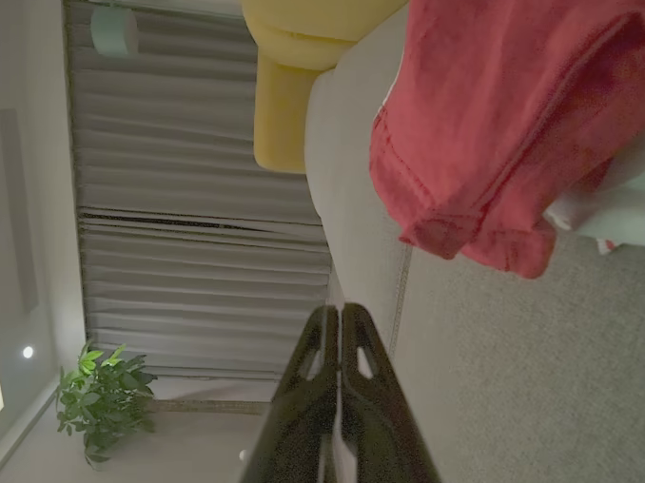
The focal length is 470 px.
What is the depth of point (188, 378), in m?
4.223
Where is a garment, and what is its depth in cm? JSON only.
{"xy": [590, 3], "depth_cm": 11.4}
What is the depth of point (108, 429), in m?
3.245
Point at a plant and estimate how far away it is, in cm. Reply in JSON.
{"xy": [104, 395], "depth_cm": 322.3}
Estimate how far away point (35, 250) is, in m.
3.590
